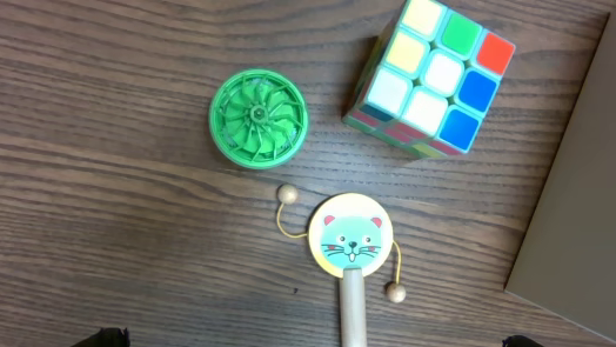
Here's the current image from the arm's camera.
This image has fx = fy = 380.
> If you index the photo as a matrix with rows counted from the top, does the cube located at (439,60) sit in an earlier row than the green toy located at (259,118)?
A: yes B: no
A
> Would pushing the green toy away from the cube located at (439,60) send it rightward in this image?
A: yes B: no
B
> Reading the photo row by row from the top, which of the yellow disc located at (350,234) or the cube located at (439,60) would you reach first?
A: the yellow disc B: the cube
B
> Which side of the cube located at (439,60) needs a block so the green toy can't slide sideways into it, right or left, from the camera's view?
A: right B: left
B
